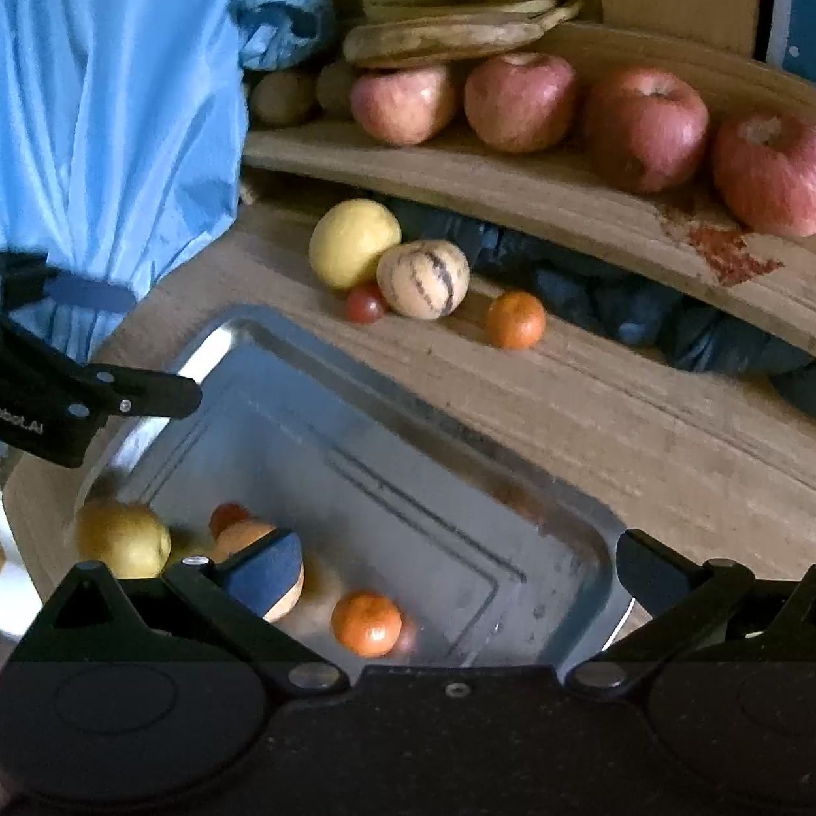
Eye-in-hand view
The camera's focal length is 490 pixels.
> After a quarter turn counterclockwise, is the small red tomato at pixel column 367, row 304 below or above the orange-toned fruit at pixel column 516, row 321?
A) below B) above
A
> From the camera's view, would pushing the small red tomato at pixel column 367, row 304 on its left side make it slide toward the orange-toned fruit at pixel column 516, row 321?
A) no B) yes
B
